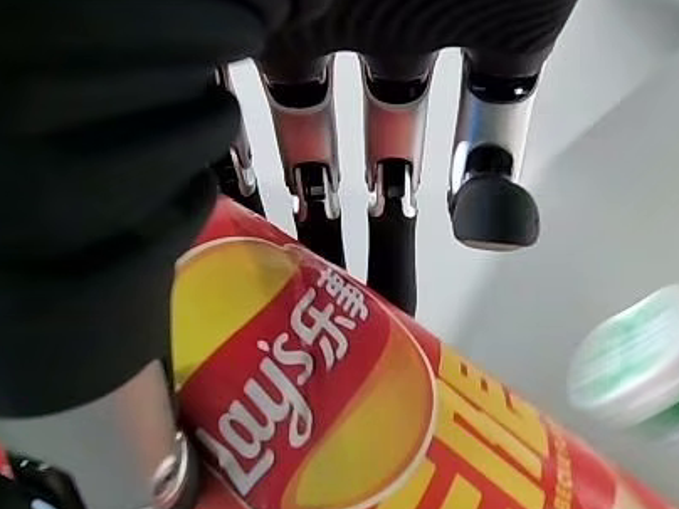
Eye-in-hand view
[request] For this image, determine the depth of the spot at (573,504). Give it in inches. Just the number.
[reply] 4.2
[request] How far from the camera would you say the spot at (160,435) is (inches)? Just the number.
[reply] 3.5
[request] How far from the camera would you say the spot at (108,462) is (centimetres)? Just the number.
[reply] 8.3
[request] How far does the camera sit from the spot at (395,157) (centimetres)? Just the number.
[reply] 14.5
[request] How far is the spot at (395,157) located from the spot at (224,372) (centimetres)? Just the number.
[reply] 7.6
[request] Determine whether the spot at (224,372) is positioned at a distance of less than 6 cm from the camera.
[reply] No.
